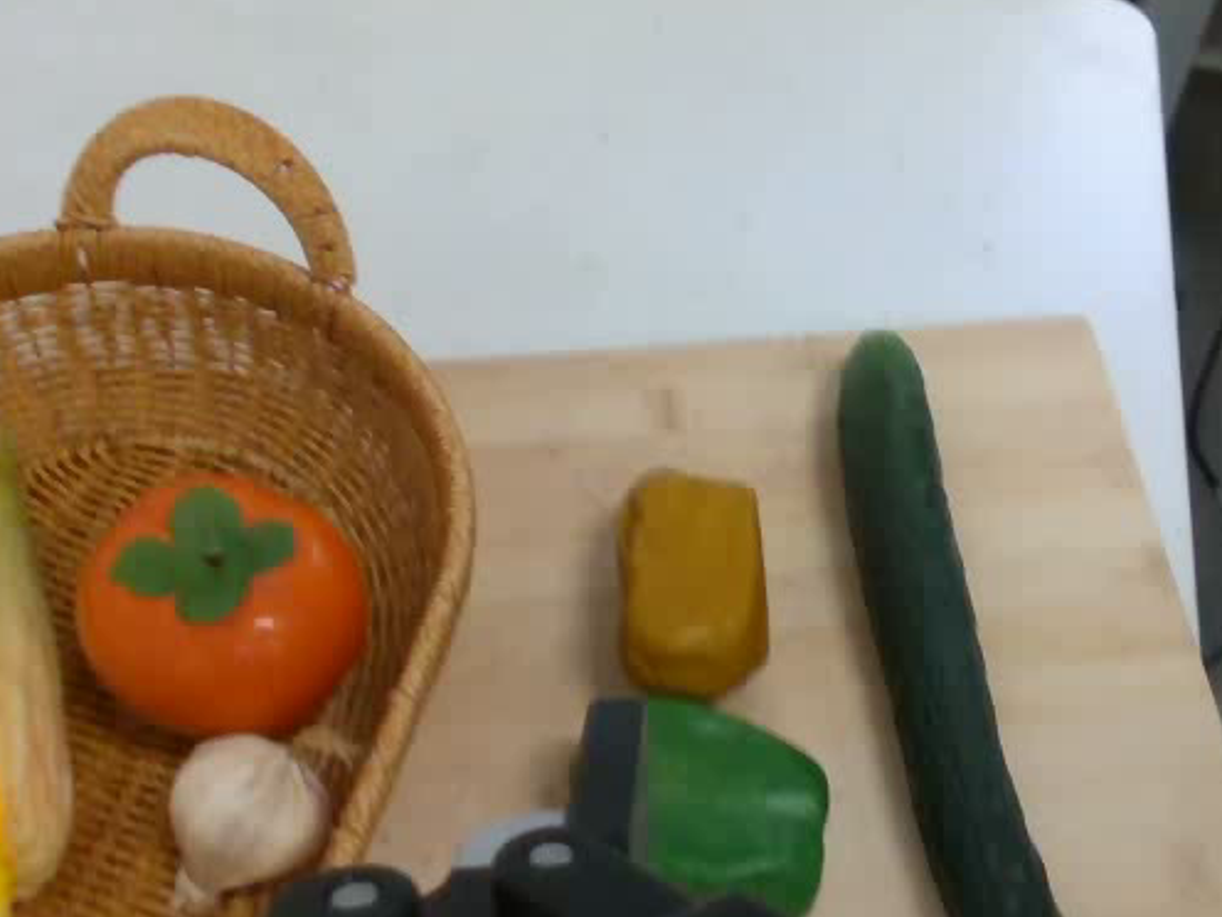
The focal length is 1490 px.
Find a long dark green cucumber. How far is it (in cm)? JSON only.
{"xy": [986, 864], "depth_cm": 48.8}
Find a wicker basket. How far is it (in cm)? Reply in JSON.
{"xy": [131, 356], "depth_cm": 57.9}
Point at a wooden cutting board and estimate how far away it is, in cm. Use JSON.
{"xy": [1117, 753], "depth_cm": 54.3}
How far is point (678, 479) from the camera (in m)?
0.54
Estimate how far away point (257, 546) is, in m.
0.48
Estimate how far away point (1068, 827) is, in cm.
52.7
